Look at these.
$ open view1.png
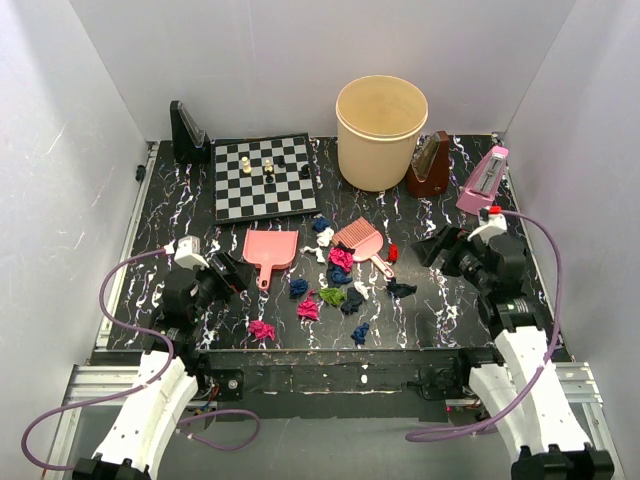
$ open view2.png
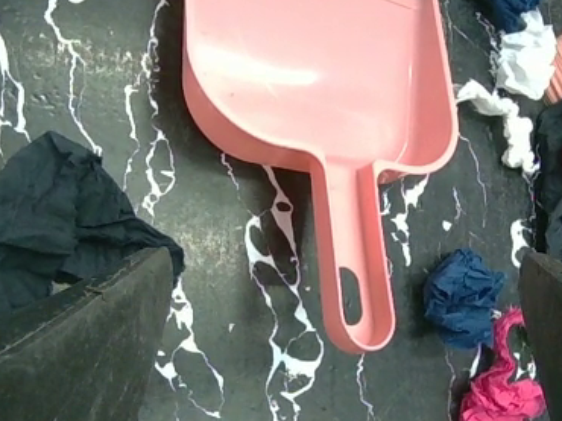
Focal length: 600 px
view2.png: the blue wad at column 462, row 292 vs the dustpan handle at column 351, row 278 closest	the dustpan handle
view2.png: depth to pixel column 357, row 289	0.234m
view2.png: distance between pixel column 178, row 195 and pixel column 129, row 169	0.021m
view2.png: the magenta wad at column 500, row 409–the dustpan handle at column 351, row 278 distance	0.121m
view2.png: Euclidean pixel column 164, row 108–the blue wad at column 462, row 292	0.161m
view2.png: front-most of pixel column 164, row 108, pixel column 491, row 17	pixel column 164, row 108
